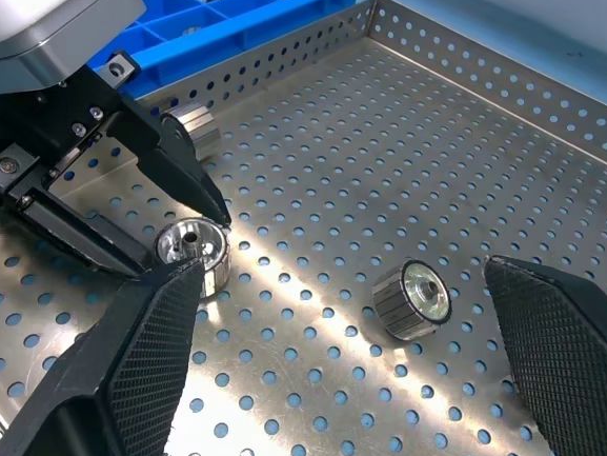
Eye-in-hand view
Q1. what is distance of point column 376, row 28 to the camera
No need to be exact.
A1. Roughly 0.43 m.

Q2. How far off is point column 13, row 414 from whoever took this picture? No need to be exact.
A2. Roughly 0.18 m.

Q3. How far away does point column 105, row 192 sit from the point where this was shot? No need to be exact.
A3. Roughly 0.26 m.

Q4. Estimate the distance from the camera to point column 490, row 368. No need to be exact.
A4. Roughly 0.23 m.

Q5. Kindly provide the distance between point column 13, row 414 and point column 105, row 192. No need to be exact.
A5. Roughly 0.13 m.

